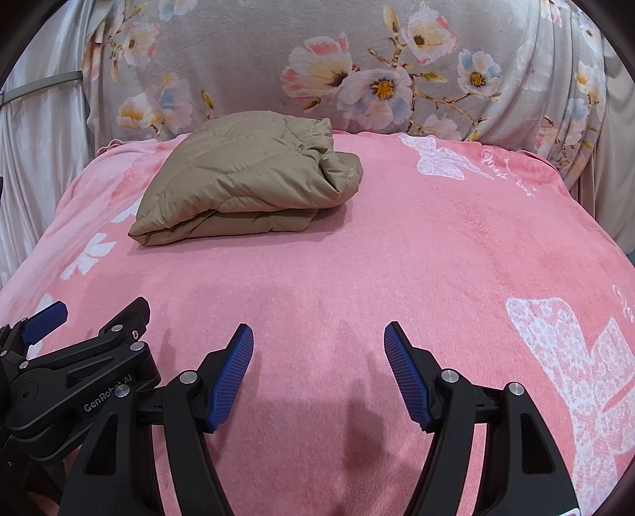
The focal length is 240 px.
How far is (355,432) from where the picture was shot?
0.11 meters

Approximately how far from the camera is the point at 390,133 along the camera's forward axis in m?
0.63

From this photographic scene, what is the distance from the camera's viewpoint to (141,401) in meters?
0.06

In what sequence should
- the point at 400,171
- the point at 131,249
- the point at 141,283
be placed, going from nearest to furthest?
the point at 141,283
the point at 131,249
the point at 400,171

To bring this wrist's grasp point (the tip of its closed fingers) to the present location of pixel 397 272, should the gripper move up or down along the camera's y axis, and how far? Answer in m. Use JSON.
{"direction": "up", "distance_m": 0.032}

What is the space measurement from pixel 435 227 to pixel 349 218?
106 mm

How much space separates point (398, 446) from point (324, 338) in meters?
0.09

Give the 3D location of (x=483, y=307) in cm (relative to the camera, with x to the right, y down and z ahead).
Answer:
(13.8, 3.4, 17.1)

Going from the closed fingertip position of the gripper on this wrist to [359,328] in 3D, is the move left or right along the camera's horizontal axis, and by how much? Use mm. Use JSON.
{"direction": "right", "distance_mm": 27}

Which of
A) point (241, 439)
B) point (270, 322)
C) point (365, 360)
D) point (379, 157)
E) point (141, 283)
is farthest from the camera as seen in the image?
point (379, 157)

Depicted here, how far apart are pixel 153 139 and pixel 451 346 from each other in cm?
87.7

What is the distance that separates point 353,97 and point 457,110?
0.32 metres

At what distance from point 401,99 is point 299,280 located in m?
0.63

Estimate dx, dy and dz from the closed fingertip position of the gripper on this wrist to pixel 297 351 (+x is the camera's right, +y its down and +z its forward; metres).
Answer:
(-0.016, 0.019, 0.025)

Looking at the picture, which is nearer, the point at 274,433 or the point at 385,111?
the point at 274,433

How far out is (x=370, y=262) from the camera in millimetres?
223

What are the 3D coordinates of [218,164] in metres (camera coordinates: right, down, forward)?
(-0.107, -0.109, 0.229)

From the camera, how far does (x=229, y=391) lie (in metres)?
0.08

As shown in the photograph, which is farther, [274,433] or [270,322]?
[270,322]

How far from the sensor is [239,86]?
489 millimetres

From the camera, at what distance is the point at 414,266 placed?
21.7 cm

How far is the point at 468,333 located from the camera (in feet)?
0.51

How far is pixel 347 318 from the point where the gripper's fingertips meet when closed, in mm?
50

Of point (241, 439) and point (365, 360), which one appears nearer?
point (241, 439)

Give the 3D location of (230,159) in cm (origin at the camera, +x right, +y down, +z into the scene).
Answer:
(-9.5, -11.5, 23.3)

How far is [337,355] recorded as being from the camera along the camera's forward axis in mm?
152

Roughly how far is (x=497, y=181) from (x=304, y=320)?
0.55m
